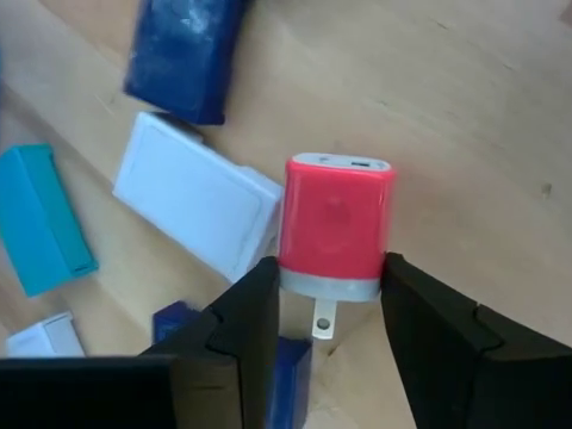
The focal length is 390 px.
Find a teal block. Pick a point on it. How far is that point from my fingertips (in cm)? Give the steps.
Where the fingertips would meet: at (340, 280), depth: about 10.9 cm
Teal block: at (26, 200), depth: about 17.0 cm
Forward = object depth - fingertip depth = 17.0 - 10.9 = 6.1 cm
Right of the fingertips: about -13.3 cm
Down from the fingertips: about -2.5 cm
Distance = sqrt(forward^2 + right^2 + down^2) = sqrt(6.1^2 + (-13.3)^2 + (-2.5)^2) = 14.8 cm
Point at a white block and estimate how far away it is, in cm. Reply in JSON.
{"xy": [206, 198], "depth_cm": 12.9}
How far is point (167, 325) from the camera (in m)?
0.146
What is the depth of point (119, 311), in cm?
18.0
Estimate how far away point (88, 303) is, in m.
0.188
